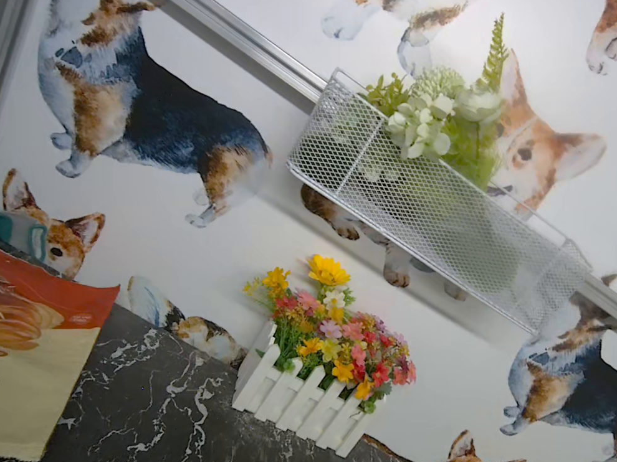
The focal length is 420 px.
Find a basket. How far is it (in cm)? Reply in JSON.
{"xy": [495, 249], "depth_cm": 49.8}
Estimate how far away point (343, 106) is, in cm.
45.3
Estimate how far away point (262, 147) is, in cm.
59.6
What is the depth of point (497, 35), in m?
0.452
